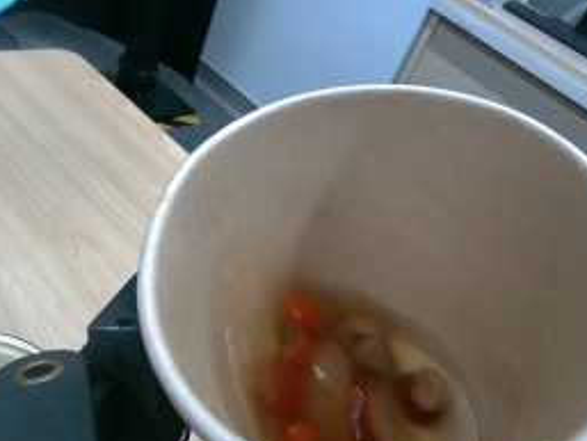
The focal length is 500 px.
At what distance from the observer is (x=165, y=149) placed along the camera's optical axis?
1.865 ft

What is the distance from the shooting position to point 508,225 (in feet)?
0.32

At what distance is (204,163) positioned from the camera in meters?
0.09

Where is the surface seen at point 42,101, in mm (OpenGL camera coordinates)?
(-269, 127, -555)

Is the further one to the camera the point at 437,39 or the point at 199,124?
the point at 199,124

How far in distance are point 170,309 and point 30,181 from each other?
447mm

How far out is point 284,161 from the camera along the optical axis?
0.10 meters

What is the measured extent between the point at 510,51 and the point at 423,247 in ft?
4.28

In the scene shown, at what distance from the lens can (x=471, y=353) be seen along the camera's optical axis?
123mm

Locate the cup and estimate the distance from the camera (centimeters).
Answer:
(393,279), 13.4 centimeters

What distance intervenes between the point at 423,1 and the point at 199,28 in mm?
657

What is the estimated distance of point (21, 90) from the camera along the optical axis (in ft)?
1.83

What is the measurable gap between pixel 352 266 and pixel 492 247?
40 millimetres

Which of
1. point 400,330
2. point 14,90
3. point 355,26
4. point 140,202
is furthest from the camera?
point 355,26

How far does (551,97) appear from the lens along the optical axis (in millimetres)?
1228

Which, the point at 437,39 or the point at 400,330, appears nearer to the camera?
the point at 400,330

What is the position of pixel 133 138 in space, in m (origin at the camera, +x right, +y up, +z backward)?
(-0.175, 0.090, -0.563)

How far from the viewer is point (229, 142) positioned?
9.0cm
